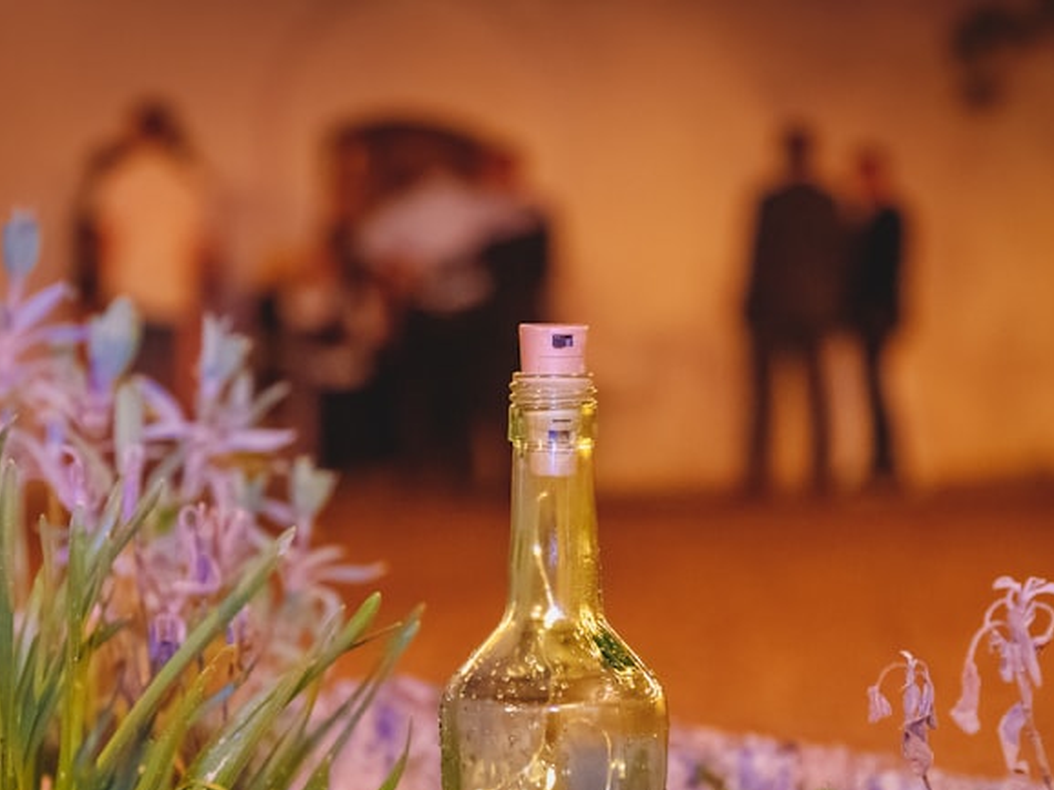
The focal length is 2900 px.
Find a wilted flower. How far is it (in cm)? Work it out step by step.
Location: (1012, 654)
Edges: (1003, 759), (1034, 577)
Apparent span = sqrt((1034 - 1003)**2 + (759 - 577)**2) = 185 px
Real span ~ 6.8 cm
Distance = focal length * real span / apparent span = 2900 * 6.8 / 185 = 106.6 cm
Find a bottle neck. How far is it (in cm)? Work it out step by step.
Location: (553, 500)
Edges: (551, 376), (555, 623)
Apparent span = sqrt((555 - 551)**2 + (623 - 376)**2) = 247 px
Real span ~ 9.4 cm
Distance = focal length * real span / apparent span = 2900 * 9.4 / 247 = 110.4 cm
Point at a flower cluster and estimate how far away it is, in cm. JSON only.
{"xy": [135, 457], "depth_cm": 129.5}
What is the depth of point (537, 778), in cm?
113.5
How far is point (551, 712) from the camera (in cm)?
112.7
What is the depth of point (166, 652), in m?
1.245
